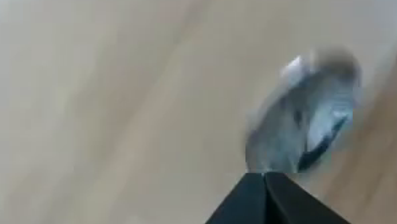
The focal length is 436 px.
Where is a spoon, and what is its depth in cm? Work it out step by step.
Pixel: (305, 117)
Opposite edges: (273, 97), (341, 135)
Apparent size = √((341 − 273)² + (135 − 97)²) = 78 px
Actual size ≈ 2.8 cm
Distance from the camera = focal length × actual size / apparent size = 436 × 2.8 / 78 = 15.7 cm
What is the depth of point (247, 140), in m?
0.16
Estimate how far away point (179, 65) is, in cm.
16.3
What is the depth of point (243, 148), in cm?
16.2
